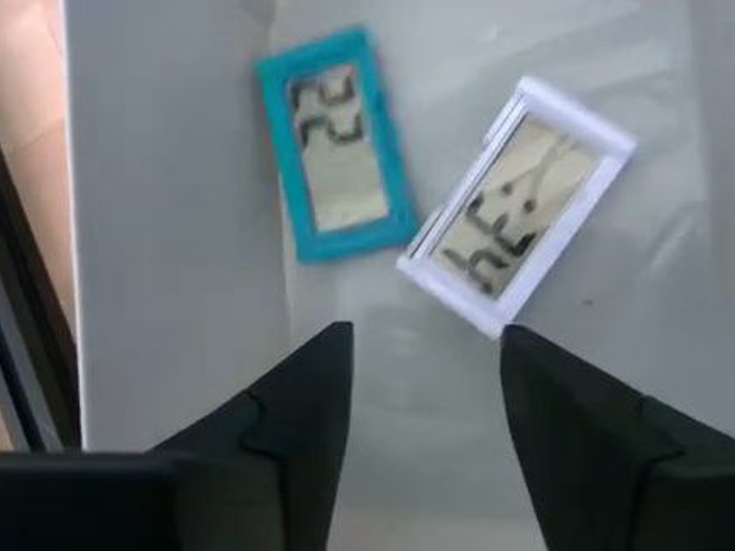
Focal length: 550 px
- If a tool sweeps the white-framed display at pixel 515,209 leftward in the camera image, does the white-framed display at pixel 515,209 get closer to the teal-framed display at pixel 334,143?
A. yes B. no
- A
- So that the arms' paths don't cross, which object should the right-hand arm in the image handle, the white-framed display at pixel 515,209 or the teal-framed display at pixel 334,143?
A. the teal-framed display B. the white-framed display
- B
